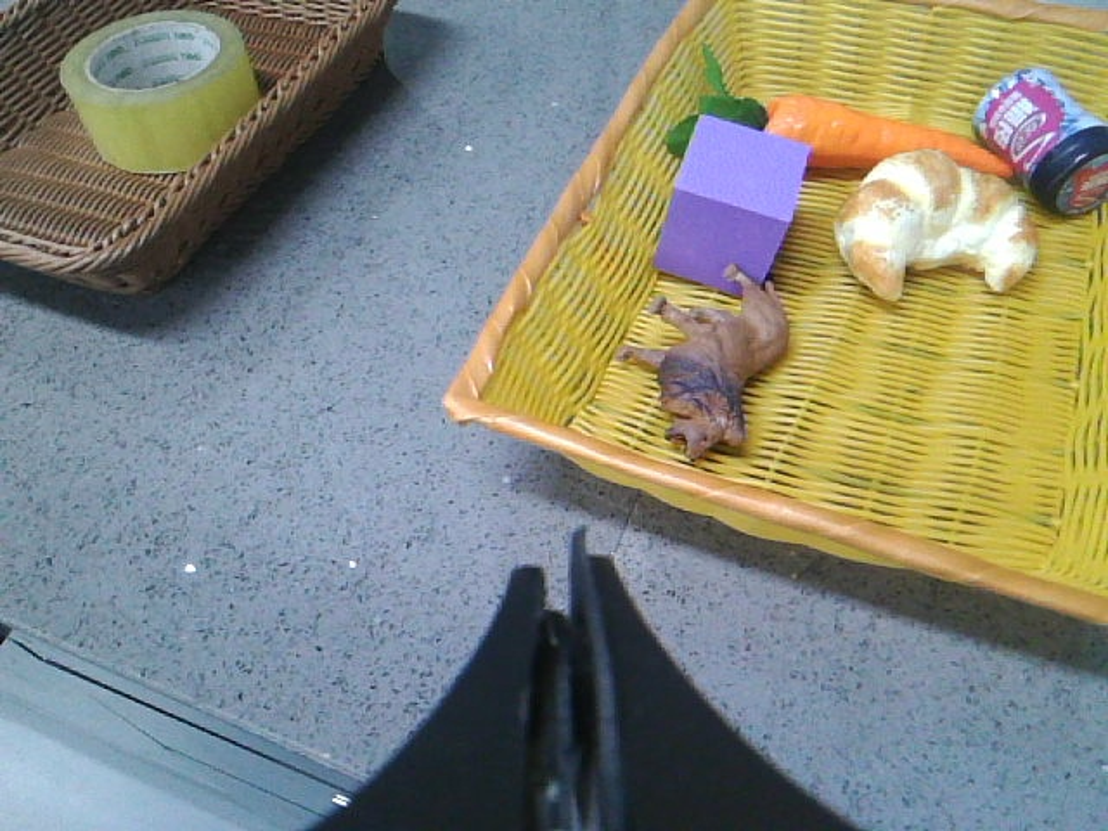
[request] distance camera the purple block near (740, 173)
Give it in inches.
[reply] Somewhere near 16.7 in.
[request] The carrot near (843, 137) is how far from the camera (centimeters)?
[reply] It's about 48.6 cm away.
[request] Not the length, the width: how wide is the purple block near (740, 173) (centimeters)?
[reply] I'd put it at 5.6 cm.
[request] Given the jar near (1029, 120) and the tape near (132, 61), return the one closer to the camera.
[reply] The jar sits closer.
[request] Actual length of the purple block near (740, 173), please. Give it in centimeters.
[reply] 8.1 cm end to end.
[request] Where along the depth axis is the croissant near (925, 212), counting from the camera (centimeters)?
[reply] That's 43.7 cm.
